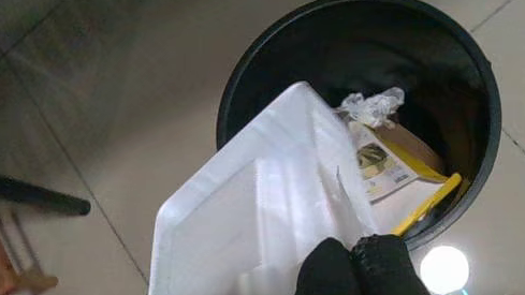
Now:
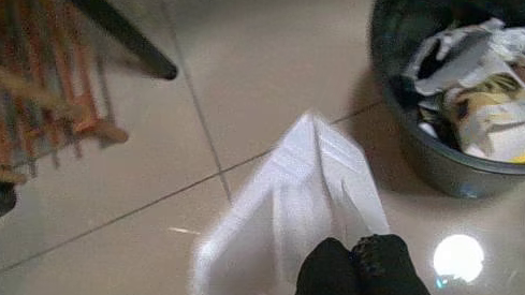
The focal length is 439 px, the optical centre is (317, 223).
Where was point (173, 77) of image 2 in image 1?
[87, 212]
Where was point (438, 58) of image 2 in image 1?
hidden
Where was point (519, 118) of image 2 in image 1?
[389, 189]
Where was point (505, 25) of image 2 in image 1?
[365, 95]
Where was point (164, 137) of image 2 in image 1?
[92, 271]
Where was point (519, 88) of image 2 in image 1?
[385, 156]
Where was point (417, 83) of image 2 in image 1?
hidden
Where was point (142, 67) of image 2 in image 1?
[55, 209]
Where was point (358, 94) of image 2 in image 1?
hidden
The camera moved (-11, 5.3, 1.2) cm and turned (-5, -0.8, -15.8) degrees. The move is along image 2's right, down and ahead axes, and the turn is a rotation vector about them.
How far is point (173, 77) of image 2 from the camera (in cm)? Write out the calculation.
In image 1: (87, 212)
Lens distortion: small
Without the rotation = (87, 212) rotated by (5, 0.8, 15.8) degrees = (109, 112)
Disparity in x = 109 − 173 = -64 px
Pixels from centre = 109 − 317 = -208 px
Depth = (focal length × move right − pixels from centre × move ahead) ÷ disparity = (439 × (-11) − (-208) × 1.2) ÷ (-64) = (-4829 − (-249.6)) ÷ (-64) = -4579.4 ÷ (-64) = 71.6 cm
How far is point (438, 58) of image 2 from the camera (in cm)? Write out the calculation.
In image 1: hidden, so can't triangulate
Depth by eye ≈ 51.6 cm
